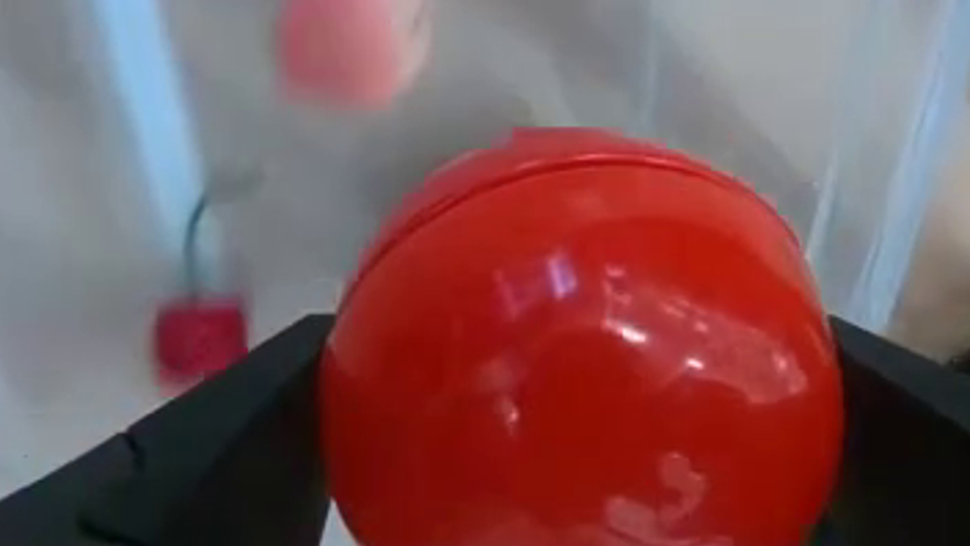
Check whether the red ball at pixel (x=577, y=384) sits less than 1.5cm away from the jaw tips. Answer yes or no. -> No
